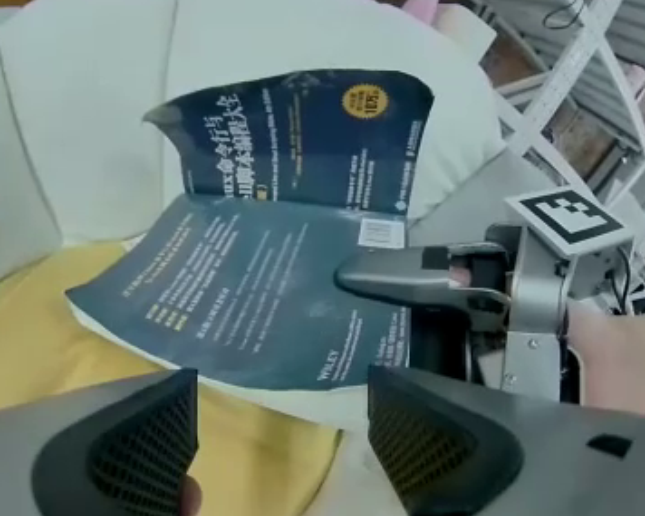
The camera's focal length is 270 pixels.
Operator: What depth would a depth sensor at the camera report for the spot at (348, 49)?
Robot: ~256 millimetres.
Operator: What depth would a depth sensor at the camera report for the yellow fabric cushion at (37, 330)?
Robot: ~163 millimetres.
Operator: What depth would a depth sensor at the camera report for the spot at (134, 241)?
Robot: ~286 millimetres.
Operator: What depth would a depth sensor at the camera report for the spot at (149, 40)?
Robot: ~210 millimetres.
Operator: What depth would a depth sensor at the camera report for the spot at (118, 171)?
Robot: ~246 millimetres.
